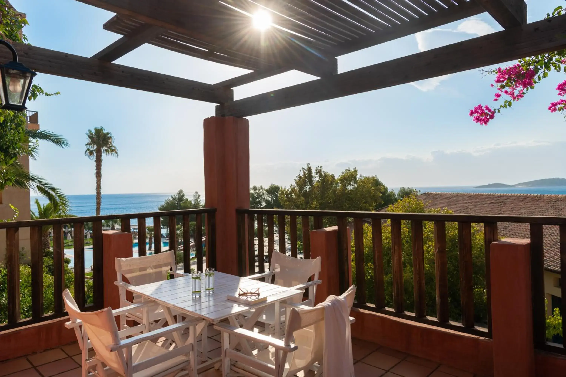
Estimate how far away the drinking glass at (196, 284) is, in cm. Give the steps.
Endpoints: (196, 270), (196, 298)
True span ≈ 18.7 cm
Apparent span = 298 - 270 = 28 px
Focal length ≈ 360 px
Depth = focal length * true span / apparent span = 360 * 18.7 / 28 = 240.4 cm
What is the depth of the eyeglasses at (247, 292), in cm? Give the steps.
Endpoints: (238, 292), (260, 292)
True span ≈ 13.7 cm
Apparent span = 260 - 238 = 22 px
Depth = focal length * true span / apparent span = 360 * 13.7 / 22 = 224.2 cm
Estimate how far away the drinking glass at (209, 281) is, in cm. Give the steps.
Endpoints: (209, 267), (209, 294)
True span ≈ 19.0 cm
Apparent span = 294 - 267 = 27 px
Depth = focal length * true span / apparent span = 360 * 19.0 / 27 = 253.3 cm
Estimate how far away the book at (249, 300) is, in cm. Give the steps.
Endpoints: (226, 298), (266, 300)
True span ≈ 25.0 cm
Apparent span = sqrt((266 - 226)^2 + (300 - 298)^2) = 40 px
Depth = focal length * true span / apparent span = 360 * 25.0 / 40 = 225.0 cm
